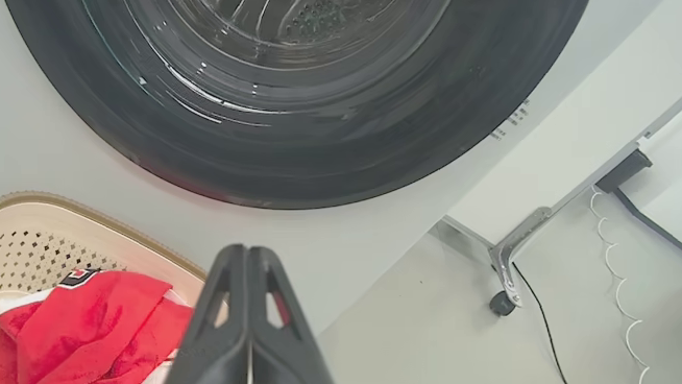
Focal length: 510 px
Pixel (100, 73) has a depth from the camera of 406 mm.
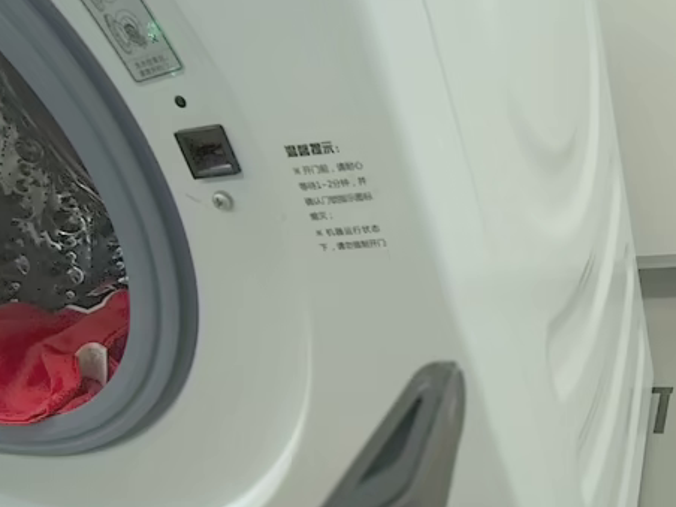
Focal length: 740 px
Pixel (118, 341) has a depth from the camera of 498 mm.
